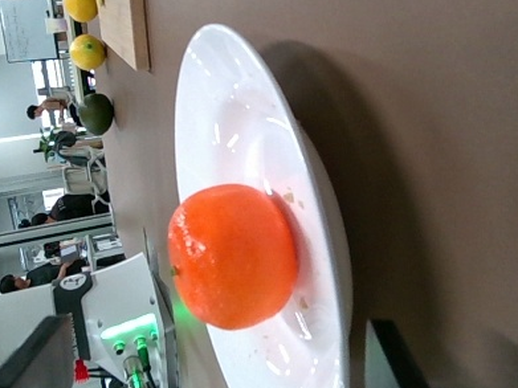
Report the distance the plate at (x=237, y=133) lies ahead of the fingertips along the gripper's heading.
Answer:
13.4 centimetres.
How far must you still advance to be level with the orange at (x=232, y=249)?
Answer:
7.0 centimetres.
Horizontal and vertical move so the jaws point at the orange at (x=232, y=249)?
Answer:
0.0 centimetres right; 0.4 centimetres up.
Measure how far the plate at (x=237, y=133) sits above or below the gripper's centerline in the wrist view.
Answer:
5.1 centimetres up.
